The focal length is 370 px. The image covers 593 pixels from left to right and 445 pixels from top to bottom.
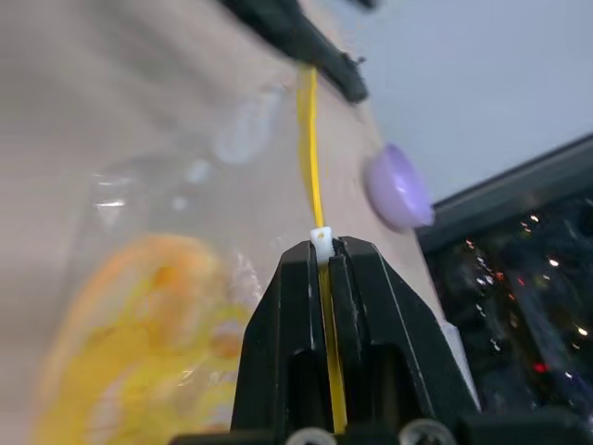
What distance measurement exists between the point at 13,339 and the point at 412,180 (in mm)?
485

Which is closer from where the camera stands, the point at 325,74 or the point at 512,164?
the point at 325,74

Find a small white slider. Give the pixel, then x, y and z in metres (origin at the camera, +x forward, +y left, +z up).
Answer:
(320, 236), at (0.091, -0.007, -0.004)

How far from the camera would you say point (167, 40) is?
1.006 ft

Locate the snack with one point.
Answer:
(140, 352)

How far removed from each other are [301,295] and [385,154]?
1.525 ft

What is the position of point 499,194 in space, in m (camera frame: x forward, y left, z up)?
(0.761, -0.433, 0.056)

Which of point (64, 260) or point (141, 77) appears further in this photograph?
point (141, 77)

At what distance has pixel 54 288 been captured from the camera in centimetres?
17.0

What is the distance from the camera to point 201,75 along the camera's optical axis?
32.5 centimetres

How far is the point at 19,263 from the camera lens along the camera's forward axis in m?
0.16

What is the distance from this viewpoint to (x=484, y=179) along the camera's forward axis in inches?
30.12

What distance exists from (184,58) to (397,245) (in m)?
0.37

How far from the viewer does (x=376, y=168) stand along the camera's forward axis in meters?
0.50

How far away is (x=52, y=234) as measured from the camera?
0.18 m

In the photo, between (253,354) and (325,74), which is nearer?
(253,354)

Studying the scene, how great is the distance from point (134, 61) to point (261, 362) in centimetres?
27.2

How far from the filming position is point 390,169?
49.9 centimetres

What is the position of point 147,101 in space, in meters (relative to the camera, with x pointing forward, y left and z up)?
(0.261, 0.104, 0.086)
